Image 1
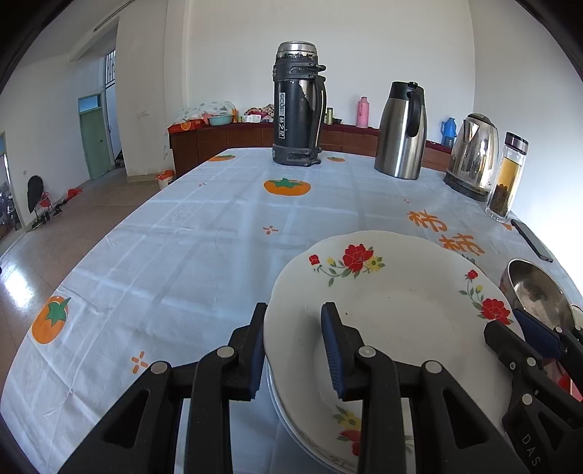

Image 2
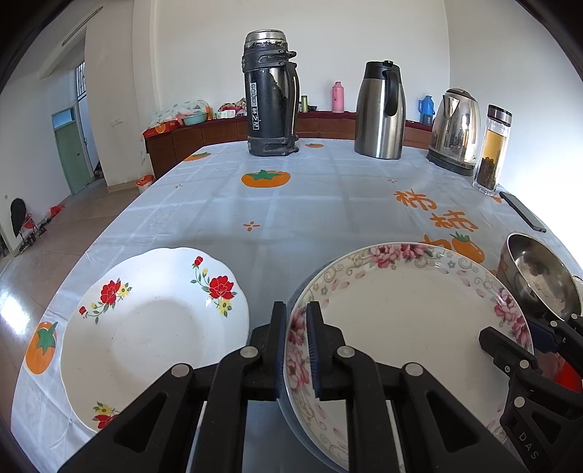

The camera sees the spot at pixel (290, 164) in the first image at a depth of 53 cm.
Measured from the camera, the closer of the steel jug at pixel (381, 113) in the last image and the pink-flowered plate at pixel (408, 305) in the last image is the pink-flowered plate.
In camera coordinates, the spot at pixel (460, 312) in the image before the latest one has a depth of 13 cm.
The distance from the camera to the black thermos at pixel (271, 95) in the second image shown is 41 cm.
